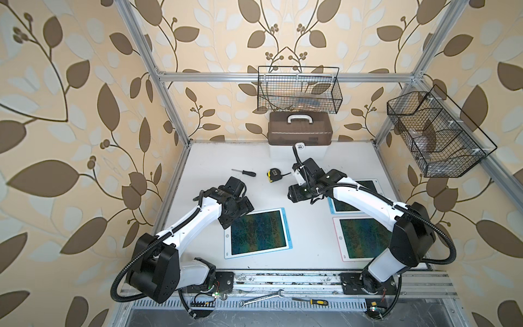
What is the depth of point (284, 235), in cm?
87.3
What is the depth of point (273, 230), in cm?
88.7
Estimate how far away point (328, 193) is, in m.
0.60
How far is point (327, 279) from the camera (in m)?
0.77
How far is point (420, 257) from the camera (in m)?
0.45
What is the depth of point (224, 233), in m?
0.88
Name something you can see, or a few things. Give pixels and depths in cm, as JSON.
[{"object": "small black screwdriver", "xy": [244, 172], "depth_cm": 107.3}]
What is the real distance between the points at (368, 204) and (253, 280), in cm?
53.4
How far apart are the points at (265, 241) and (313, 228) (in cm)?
22.1
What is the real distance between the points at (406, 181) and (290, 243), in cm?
67.3
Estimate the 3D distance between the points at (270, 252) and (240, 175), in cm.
42.2
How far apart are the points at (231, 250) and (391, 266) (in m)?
0.57
